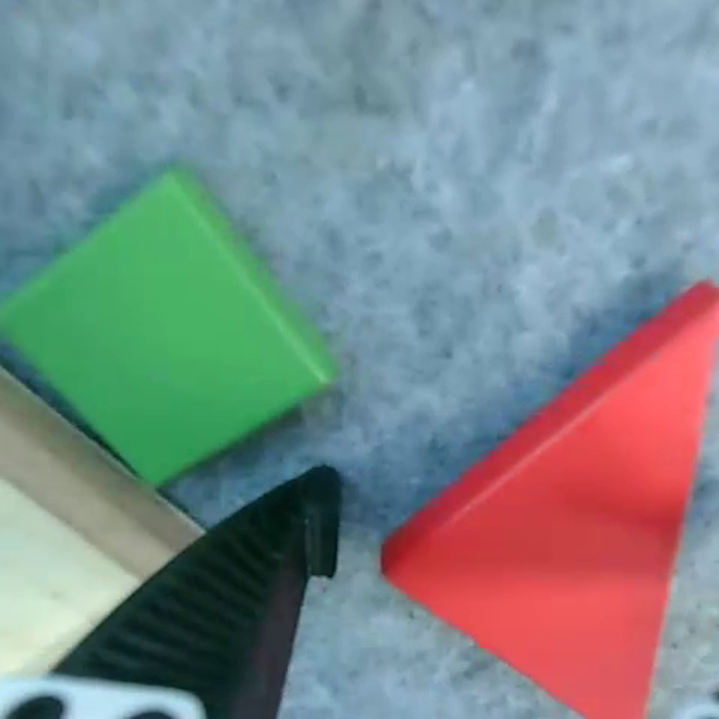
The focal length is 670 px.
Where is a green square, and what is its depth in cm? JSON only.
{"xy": [164, 324], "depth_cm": 9.2}
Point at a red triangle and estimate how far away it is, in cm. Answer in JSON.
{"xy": [569, 541], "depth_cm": 10.7}
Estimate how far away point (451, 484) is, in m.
0.11
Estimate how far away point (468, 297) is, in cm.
10.0
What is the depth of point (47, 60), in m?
0.09
